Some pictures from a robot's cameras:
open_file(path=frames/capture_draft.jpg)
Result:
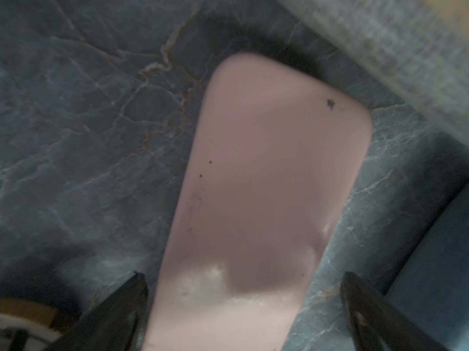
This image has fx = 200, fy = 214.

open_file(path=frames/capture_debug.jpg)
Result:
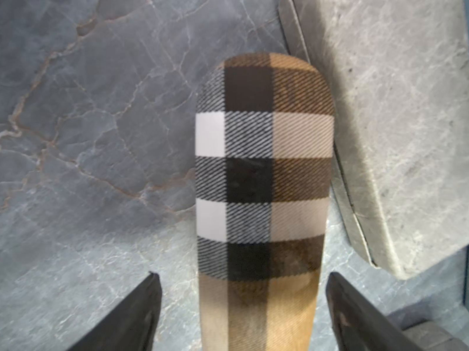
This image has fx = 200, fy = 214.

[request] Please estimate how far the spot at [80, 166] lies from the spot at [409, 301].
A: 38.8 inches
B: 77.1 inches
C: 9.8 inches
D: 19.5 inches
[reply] C: 9.8 inches
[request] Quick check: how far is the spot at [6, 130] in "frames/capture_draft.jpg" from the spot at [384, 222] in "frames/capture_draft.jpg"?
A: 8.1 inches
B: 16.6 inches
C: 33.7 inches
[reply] A: 8.1 inches
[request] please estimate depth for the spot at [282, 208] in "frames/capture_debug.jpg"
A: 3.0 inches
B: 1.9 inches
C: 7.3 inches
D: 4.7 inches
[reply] A: 3.0 inches
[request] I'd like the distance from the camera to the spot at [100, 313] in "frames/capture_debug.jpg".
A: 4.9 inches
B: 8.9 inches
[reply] A: 4.9 inches
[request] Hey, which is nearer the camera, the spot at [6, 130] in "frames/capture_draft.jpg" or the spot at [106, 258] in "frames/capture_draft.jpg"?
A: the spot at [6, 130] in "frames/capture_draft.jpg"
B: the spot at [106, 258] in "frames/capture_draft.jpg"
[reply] A: the spot at [6, 130] in "frames/capture_draft.jpg"
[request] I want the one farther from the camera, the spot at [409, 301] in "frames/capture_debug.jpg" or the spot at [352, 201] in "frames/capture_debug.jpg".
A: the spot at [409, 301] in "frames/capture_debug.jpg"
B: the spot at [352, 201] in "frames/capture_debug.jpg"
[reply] A: the spot at [409, 301] in "frames/capture_debug.jpg"
